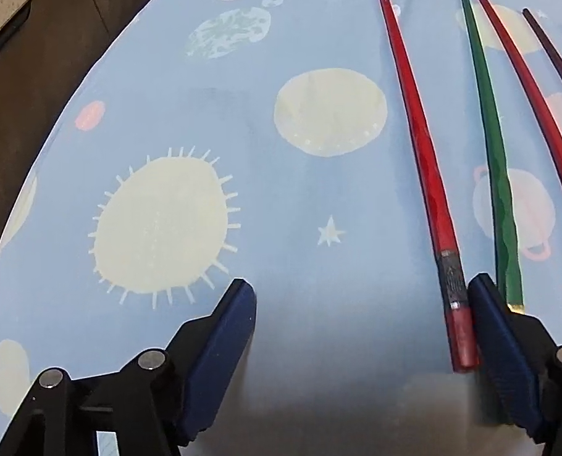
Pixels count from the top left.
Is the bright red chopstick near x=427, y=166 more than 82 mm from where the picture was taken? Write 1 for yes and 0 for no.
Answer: 1
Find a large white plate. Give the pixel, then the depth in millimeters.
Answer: I can't find the large white plate in this picture.
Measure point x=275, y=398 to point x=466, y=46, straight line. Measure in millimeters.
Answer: 184 mm
